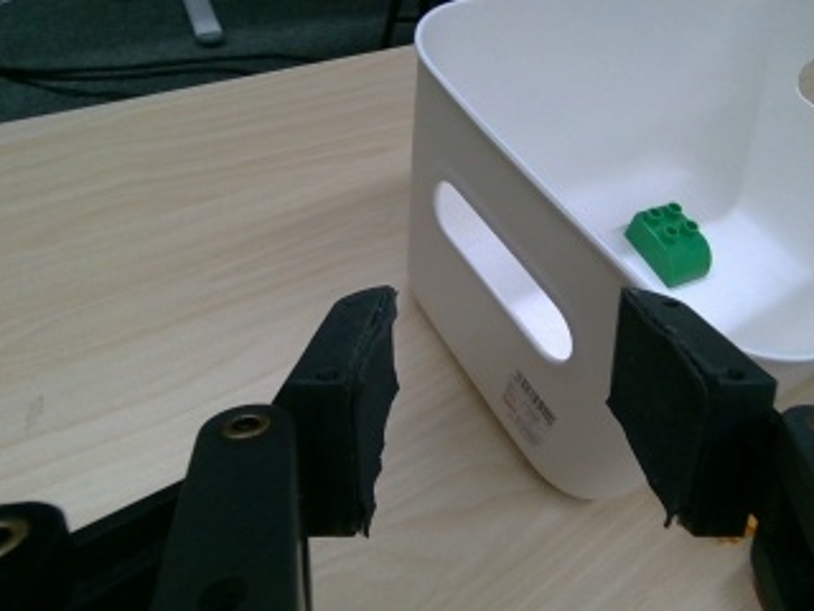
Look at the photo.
I'm curious how wide the green brick is.
a) 3.6cm
b) 6.8cm
a
How long is it, the green brick?
a) 8.0cm
b) 5.5cm
b
